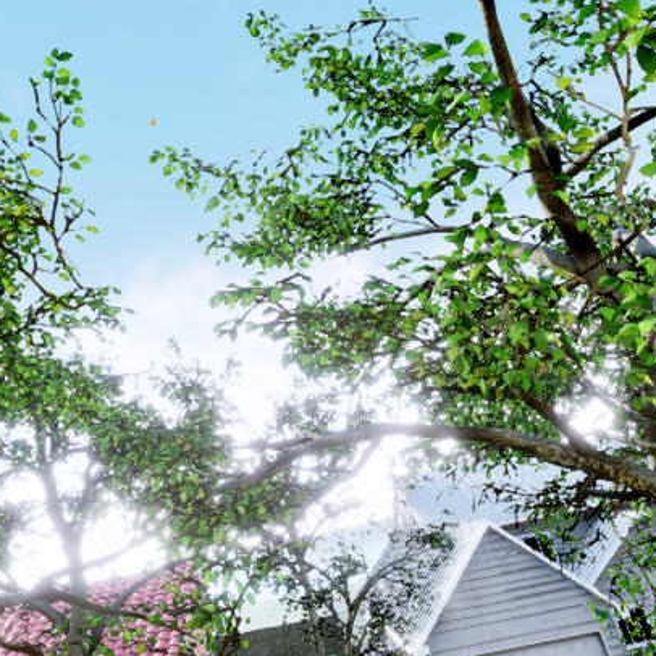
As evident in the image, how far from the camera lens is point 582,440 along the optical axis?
6.29 m

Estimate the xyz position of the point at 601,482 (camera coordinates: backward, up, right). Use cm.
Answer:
(-2881, -778, 1384)

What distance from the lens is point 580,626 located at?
59.6 ft

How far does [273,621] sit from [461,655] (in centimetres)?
5028

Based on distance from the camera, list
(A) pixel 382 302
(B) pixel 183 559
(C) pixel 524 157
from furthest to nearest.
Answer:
(B) pixel 183 559, (A) pixel 382 302, (C) pixel 524 157

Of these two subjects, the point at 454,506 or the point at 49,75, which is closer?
the point at 49,75

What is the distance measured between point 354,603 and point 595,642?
7608mm

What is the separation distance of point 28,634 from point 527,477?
25540 mm

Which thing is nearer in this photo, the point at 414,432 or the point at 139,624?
the point at 414,432

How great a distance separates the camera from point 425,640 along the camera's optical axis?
17414mm

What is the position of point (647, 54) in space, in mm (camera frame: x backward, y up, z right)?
(-2195, 1131, 1291)

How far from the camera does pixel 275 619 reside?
204 feet

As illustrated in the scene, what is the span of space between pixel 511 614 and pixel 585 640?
7.73 ft

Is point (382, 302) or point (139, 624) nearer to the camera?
point (382, 302)

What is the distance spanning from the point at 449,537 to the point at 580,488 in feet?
51.3

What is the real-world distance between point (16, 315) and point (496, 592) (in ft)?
58.3

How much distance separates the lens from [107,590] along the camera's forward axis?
24155 mm

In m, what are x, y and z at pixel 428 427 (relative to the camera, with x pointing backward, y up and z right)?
(-7.29, -1.31, 1.32)

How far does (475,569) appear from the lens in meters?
18.6

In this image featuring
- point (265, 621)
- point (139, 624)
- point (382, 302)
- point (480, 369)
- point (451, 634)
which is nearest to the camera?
point (480, 369)

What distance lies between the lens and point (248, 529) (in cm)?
964

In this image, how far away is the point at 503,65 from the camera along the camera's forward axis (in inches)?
253

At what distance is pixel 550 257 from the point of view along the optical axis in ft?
25.7
